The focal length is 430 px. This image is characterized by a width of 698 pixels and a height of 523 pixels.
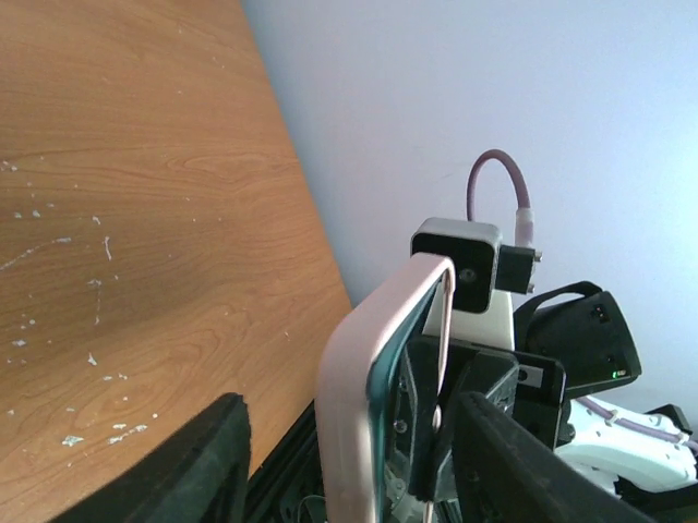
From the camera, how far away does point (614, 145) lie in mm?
608

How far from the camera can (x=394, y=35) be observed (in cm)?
68.3

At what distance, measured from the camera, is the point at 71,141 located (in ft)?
1.11

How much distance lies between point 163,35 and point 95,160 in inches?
8.79

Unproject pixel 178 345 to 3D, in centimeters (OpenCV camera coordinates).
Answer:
(-14.8, 7.4, 37.7)

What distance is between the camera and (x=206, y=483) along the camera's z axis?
6.9cm

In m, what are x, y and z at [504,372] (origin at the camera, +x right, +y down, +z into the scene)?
(0.072, 0.049, 0.192)

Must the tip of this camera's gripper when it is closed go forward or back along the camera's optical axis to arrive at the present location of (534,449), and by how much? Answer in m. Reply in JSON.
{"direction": "back", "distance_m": 0.029}

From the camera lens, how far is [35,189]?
0.30 m

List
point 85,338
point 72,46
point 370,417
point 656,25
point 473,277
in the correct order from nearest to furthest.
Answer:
1. point 370,417
2. point 473,277
3. point 85,338
4. point 72,46
5. point 656,25

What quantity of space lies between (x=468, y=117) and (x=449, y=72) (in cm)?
7.6

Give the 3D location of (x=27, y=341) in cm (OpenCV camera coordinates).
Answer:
(-20.2, 5.0, 26.8)

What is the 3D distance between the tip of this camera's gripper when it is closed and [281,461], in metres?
0.40

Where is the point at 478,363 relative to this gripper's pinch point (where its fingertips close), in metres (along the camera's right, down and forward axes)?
(0.061, 0.013, 0.106)

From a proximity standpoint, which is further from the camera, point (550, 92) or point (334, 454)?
point (550, 92)

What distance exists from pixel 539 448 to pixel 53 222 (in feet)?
1.14

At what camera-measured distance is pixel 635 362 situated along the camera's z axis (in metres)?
0.26

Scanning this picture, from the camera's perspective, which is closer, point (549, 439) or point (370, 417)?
point (370, 417)

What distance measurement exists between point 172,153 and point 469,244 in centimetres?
35.6

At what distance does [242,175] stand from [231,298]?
7.00 inches

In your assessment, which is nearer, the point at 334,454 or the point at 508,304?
the point at 334,454

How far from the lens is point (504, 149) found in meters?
0.66

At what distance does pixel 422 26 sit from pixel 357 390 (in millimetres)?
716

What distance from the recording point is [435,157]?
69.6 centimetres

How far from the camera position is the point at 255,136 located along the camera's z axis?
61.7cm

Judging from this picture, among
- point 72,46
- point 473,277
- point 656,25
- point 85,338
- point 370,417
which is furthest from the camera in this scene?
point 656,25

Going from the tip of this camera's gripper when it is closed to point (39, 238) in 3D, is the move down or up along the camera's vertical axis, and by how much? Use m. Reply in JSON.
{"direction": "up", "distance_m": 0.052}
